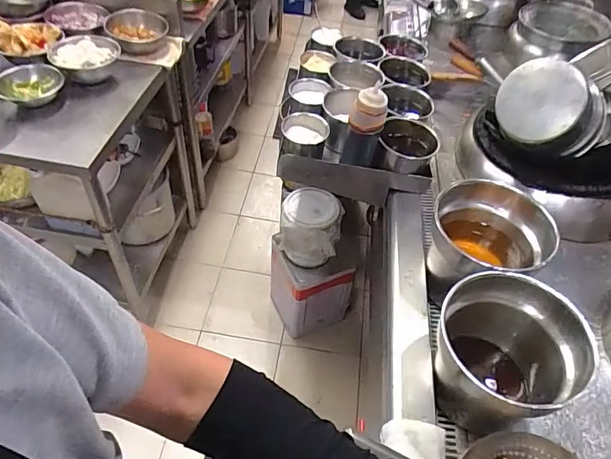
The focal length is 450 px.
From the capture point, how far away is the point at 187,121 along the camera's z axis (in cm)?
176.1

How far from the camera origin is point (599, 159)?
109.9cm

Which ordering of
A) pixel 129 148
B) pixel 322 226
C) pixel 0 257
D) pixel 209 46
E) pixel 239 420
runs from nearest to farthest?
pixel 0 257 → pixel 239 420 → pixel 322 226 → pixel 129 148 → pixel 209 46

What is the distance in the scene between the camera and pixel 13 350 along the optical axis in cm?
23.2

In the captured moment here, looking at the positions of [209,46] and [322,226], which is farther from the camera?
[209,46]

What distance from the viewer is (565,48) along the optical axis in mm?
1510

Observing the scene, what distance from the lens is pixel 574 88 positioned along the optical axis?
2.945ft

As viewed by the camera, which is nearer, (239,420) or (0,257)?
(0,257)

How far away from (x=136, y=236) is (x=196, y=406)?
134.7cm

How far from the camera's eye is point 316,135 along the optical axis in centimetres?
110.5

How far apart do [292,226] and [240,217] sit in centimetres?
77.3

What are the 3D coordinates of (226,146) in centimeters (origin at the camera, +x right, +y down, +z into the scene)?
(-40.5, -42.7, 230.7)

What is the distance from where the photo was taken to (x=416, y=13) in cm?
187.6

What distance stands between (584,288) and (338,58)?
88.5 cm

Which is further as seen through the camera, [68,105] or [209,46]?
[209,46]

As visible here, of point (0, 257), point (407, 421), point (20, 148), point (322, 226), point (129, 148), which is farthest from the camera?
point (129, 148)

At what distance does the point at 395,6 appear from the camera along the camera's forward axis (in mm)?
1829

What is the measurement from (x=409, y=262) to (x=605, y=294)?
0.476 m

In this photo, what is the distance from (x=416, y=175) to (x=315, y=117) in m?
0.286

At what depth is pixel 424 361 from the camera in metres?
0.833

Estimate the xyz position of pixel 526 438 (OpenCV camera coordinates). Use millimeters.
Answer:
(353, 334, 714)

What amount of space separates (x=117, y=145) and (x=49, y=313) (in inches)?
53.27

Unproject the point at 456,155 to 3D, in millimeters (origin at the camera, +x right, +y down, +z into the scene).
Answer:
(460, -224, 1359)
